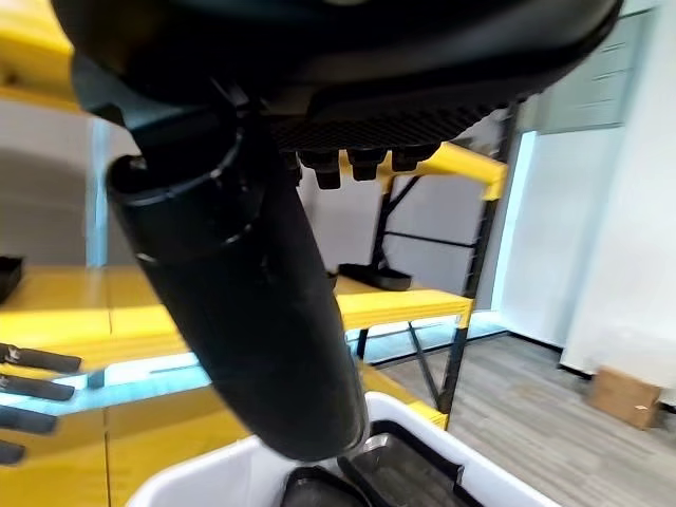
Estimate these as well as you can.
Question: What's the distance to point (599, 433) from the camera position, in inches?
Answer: roughly 50.2 inches

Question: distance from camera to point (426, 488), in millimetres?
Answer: roughly 436 millimetres

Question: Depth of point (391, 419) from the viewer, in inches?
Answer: roughly 20.8 inches

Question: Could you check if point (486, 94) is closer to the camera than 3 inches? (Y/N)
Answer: Y

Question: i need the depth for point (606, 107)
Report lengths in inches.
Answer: roughly 71.4 inches

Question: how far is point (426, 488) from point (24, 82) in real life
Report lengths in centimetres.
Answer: roughly 79.4 centimetres

